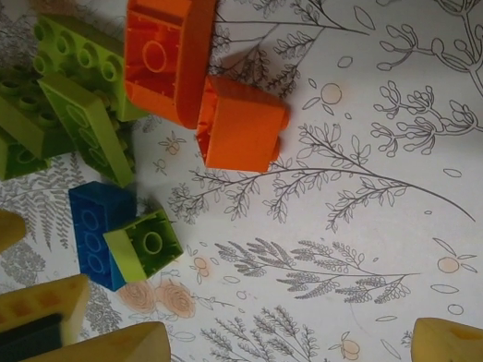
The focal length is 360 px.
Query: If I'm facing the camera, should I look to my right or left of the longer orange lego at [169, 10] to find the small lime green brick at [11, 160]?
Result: right
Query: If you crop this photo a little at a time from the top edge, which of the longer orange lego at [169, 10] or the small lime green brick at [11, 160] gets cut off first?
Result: the longer orange lego
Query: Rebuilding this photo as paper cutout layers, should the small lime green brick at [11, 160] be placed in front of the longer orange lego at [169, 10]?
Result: no
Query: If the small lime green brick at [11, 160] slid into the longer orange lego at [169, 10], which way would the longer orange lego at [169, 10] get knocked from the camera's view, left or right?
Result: right
